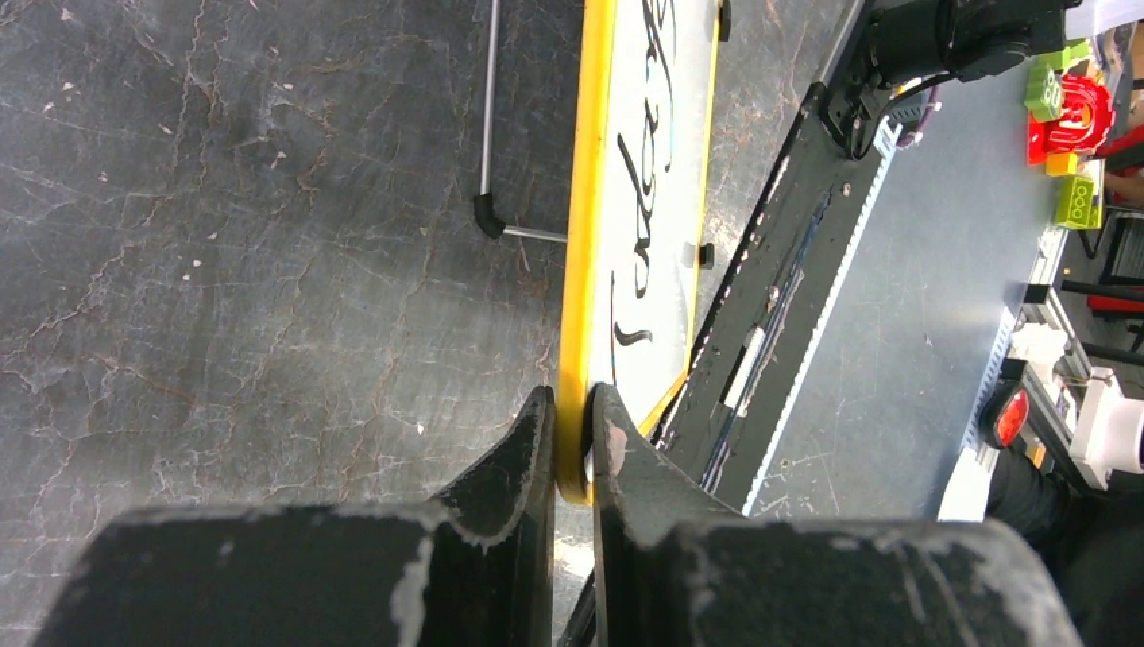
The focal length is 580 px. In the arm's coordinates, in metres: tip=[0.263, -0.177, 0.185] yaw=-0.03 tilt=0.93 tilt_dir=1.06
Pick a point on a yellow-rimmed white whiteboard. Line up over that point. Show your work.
Yellow-rimmed white whiteboard: pixel (606, 317)
Where the gripper would land: (391, 336)
Error right in the image ≈ 0.001 m
Error up in the image ≈ 0.021 m
Image right, in the arm's axes = (cos(yaw), sin(yaw)) = (cos(-0.03), sin(-0.03)) = (1.000, -0.030)
Image up, in the arm's axes = (-sin(yaw), cos(yaw)) = (0.030, 1.000)
Move = error right · image right + error up · image up = 0.001 · (1.000, -0.030) + 0.021 · (0.030, 1.000) = (0.002, 0.021) m
New position = tip + move = (0.263, -0.177) + (0.002, 0.021) = (0.265, -0.156) m
Length of the move = √(0.002² + 0.021²) = 0.021 m
Lined up to begin with (within 0.02 m)? 0.021 ≥ 0.02, so no
